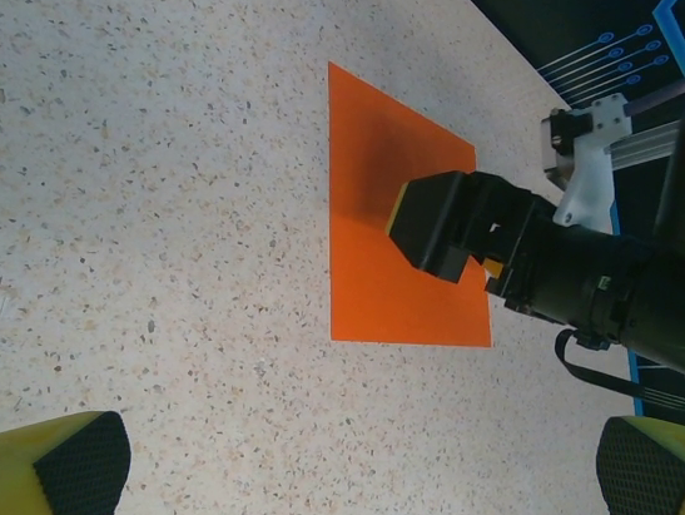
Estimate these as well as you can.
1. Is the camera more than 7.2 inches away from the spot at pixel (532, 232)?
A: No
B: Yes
B
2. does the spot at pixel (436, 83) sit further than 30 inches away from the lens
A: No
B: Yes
A
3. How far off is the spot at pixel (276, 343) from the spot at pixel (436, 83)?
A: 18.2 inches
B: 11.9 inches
B
